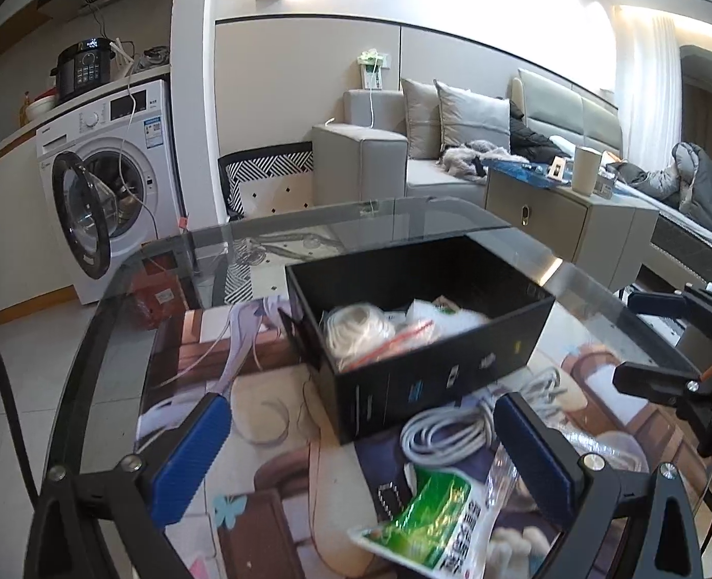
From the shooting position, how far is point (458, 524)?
0.119m

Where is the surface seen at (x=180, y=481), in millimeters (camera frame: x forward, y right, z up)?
(64, -48, -51)

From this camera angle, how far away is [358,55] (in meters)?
1.405

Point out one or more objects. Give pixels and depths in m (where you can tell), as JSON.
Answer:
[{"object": "green-and-white packet", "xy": [431, 521], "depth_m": 0.121}, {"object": "glass table", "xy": [109, 321]}, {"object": "black box", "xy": [416, 378], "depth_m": 0.176}]

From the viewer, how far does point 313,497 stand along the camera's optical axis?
158 mm

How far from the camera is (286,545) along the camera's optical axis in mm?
130

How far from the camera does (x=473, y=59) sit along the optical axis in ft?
5.136

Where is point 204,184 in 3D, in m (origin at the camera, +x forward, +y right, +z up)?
(1.073, -0.589, 0.412)

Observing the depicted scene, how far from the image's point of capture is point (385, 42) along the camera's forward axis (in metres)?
1.397

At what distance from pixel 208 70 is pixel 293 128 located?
0.618 metres

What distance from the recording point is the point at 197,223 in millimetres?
1138

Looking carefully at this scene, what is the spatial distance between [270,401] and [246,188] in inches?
64.02

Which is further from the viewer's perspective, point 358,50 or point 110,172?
point 358,50

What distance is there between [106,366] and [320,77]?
1706 millimetres

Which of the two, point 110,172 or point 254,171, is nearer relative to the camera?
point 110,172

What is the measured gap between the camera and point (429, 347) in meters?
0.166

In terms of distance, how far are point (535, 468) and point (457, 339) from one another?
10.5 centimetres

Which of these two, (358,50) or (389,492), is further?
(358,50)
